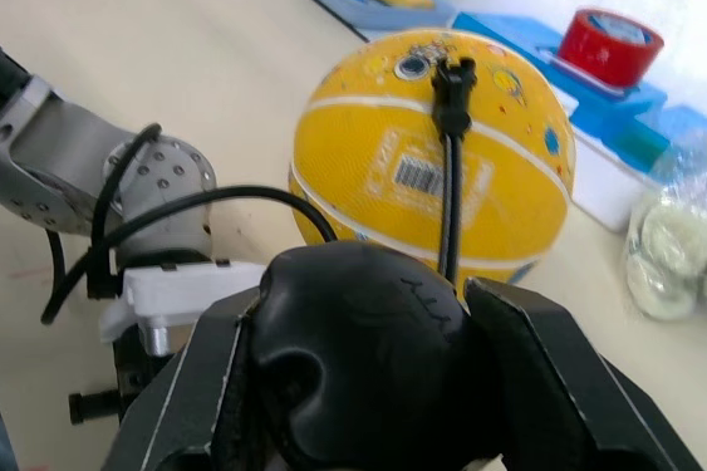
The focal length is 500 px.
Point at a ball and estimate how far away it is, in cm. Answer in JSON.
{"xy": [367, 162], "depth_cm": 22.9}
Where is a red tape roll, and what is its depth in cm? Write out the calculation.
Pixel: (604, 43)
Edges: (569, 27), (648, 66)
Span in pixels = √((648 − 569)² + (66 − 27)²) = 88 px
Real span ≈ 9.0 cm
Depth = focal length × real span / span in pixels = 500 × 9.0 / 88 = 51.1 cm
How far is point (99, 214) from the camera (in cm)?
22.9
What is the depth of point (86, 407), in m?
0.22
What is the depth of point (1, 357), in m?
0.25
